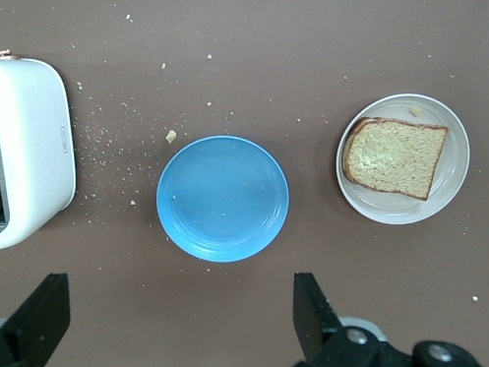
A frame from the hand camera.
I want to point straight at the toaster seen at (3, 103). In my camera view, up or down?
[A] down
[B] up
B
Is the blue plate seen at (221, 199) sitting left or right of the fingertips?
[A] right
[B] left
A
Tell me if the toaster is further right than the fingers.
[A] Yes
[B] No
B
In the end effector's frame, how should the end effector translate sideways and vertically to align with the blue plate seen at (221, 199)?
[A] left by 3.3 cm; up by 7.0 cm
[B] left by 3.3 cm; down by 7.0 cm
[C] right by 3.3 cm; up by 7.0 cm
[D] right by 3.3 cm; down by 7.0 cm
D
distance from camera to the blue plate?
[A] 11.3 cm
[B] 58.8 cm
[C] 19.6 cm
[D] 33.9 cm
B
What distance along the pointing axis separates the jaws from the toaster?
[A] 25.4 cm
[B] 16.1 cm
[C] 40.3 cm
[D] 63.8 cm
A
